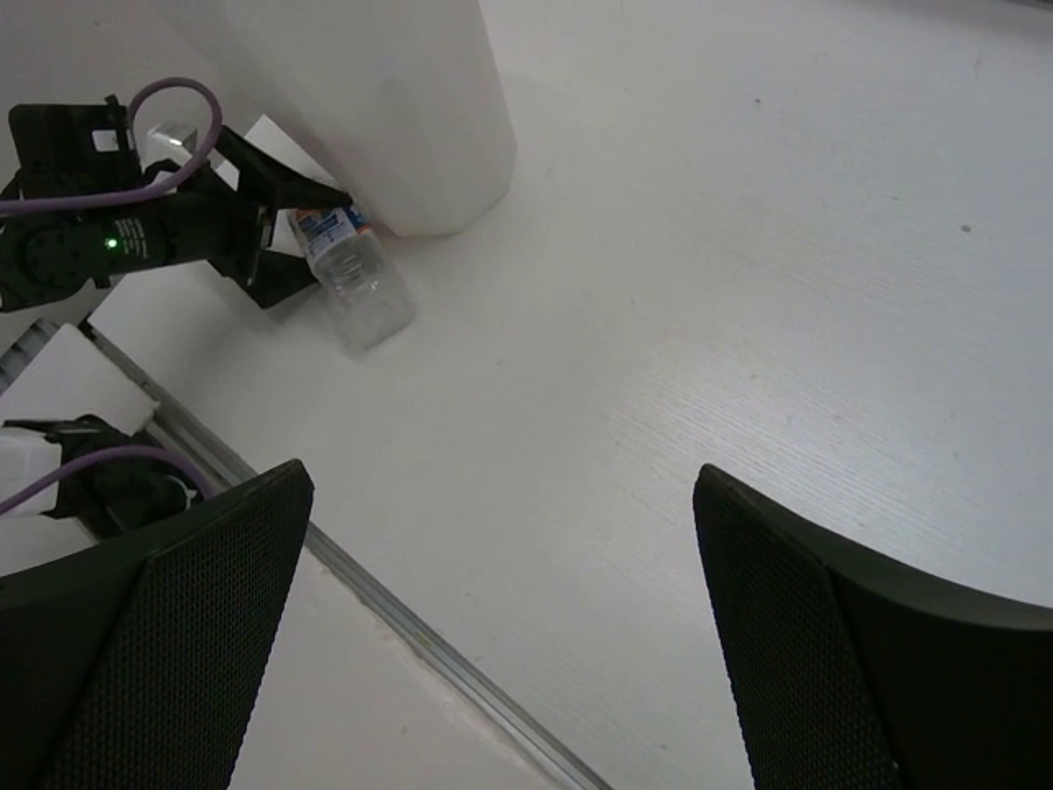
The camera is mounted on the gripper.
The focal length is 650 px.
- More than 2.6 centimetres wide: is that true of the bottle at column 356, row 278?
(A) No
(B) Yes
- (B) Yes
- The bottle at column 356, row 278 to the bin at column 379, row 99, how far?
(A) 59.1 centimetres
(B) 31.3 centimetres
(C) 16.5 centimetres
- (C) 16.5 centimetres
- I'd like the real length of the bottle at column 356, row 278, please.
(A) 12.6 centimetres
(B) 8.5 centimetres
- (A) 12.6 centimetres
- Which one is more distant from the lens: the bottle at column 356, row 278 or the bin at column 379, row 99?
(A) the bin
(B) the bottle
- (B) the bottle
